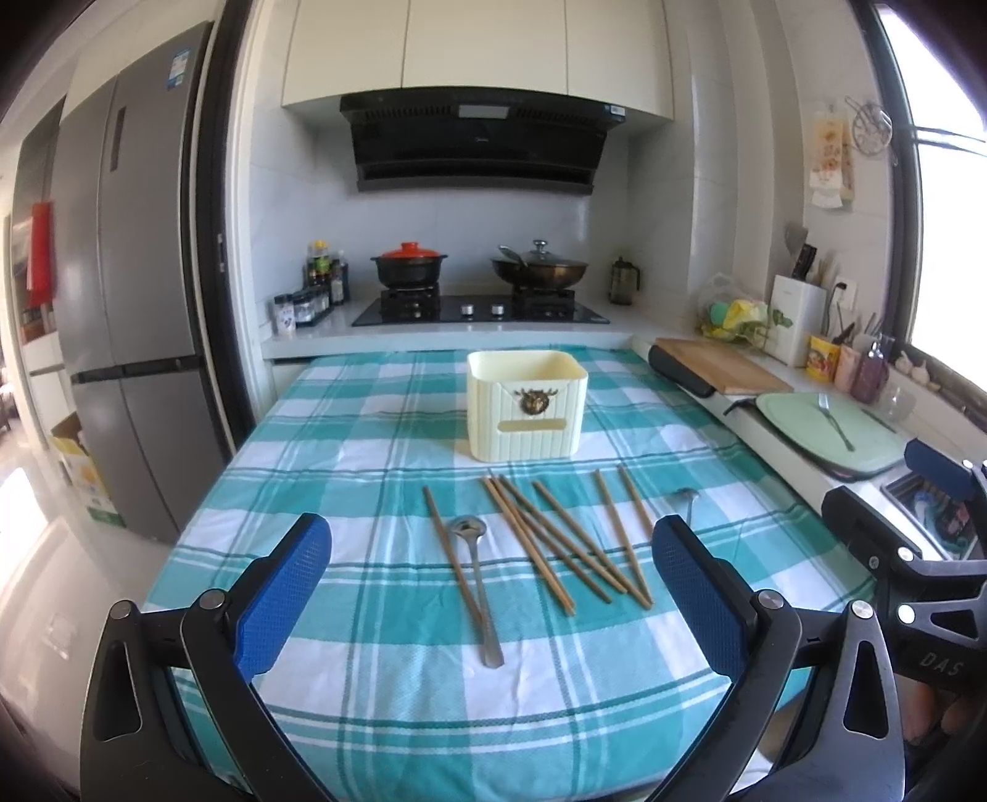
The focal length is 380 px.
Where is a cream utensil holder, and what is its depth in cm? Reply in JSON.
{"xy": [525, 399], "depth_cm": 50.0}
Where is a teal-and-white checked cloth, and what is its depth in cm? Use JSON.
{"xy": [382, 691], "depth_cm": 23.2}
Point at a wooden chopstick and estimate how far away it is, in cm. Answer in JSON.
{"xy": [615, 516], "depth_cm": 43.5}
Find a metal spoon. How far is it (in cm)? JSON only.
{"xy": [467, 527], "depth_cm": 41.9}
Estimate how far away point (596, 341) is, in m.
1.002
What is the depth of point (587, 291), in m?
1.513
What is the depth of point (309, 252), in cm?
122.6
